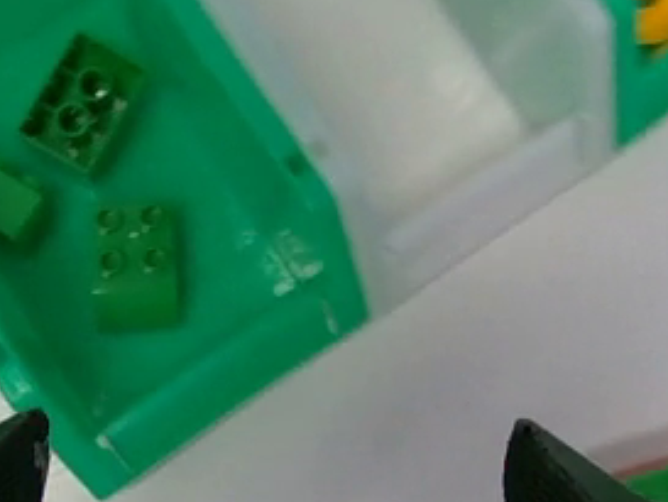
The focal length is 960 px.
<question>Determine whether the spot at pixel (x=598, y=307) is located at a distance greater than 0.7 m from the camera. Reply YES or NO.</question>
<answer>NO.</answer>
